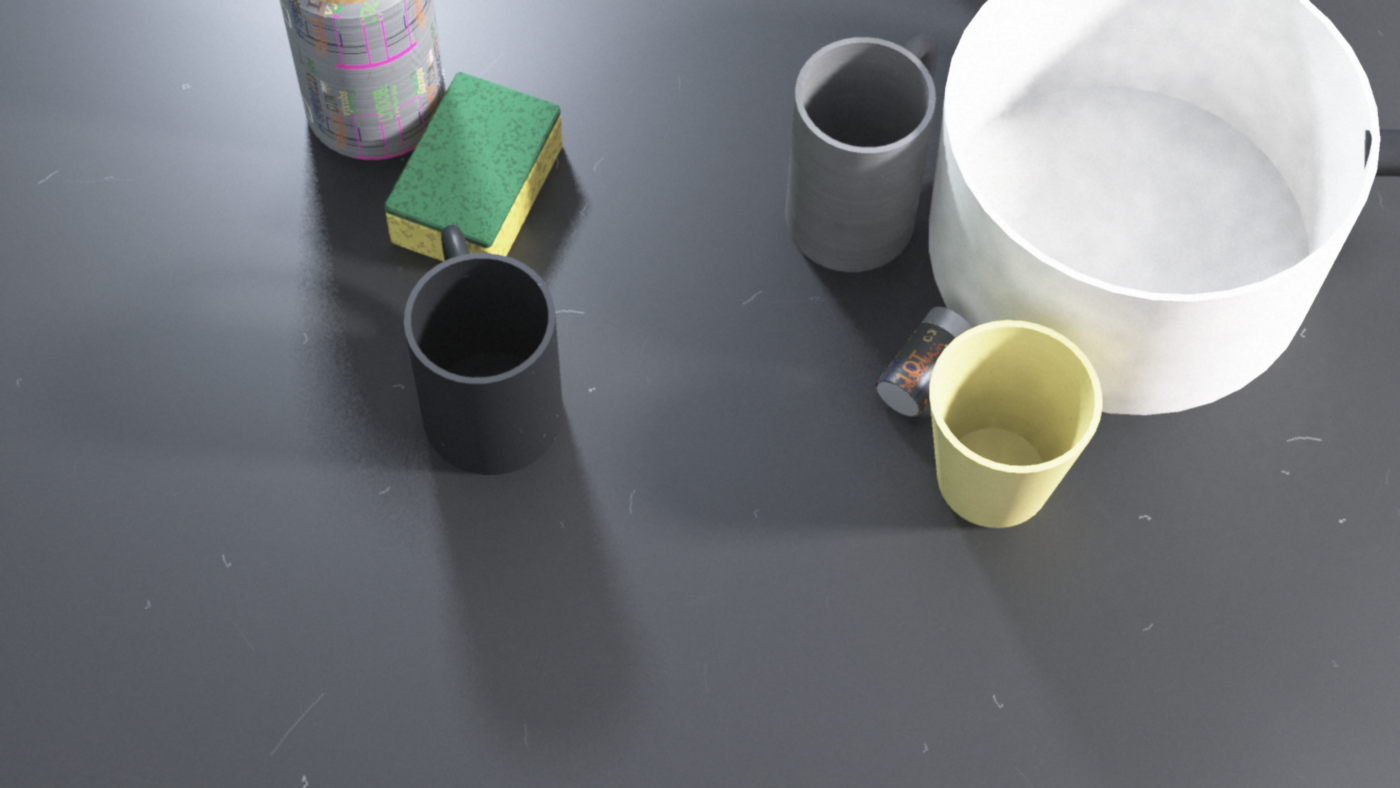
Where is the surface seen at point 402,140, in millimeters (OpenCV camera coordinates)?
(-150, -128, 1223)

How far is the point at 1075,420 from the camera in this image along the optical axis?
1112 millimetres

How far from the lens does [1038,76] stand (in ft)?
4.067

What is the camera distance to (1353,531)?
3.763ft

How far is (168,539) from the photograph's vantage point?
113.8 centimetres

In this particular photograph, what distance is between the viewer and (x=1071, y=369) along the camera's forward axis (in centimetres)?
110.4

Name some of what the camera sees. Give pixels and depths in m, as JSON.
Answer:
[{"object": "cup", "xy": [1009, 419], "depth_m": 1.158}, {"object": "mug", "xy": [852, 184], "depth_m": 1.141}]

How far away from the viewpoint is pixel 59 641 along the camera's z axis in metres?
1.113

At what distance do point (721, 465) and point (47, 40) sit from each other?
43.0 cm

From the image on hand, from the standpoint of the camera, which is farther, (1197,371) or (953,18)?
(953,18)

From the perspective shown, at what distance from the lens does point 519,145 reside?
1.202 metres

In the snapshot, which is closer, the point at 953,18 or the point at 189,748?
the point at 189,748

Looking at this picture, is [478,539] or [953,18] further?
[953,18]

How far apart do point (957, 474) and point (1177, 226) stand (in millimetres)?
210

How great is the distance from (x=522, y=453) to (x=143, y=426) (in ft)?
0.609

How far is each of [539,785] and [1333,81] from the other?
50.1cm

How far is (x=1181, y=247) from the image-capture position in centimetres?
121.5

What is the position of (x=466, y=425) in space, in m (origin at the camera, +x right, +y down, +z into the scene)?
(-0.107, 0.014, 1.111)
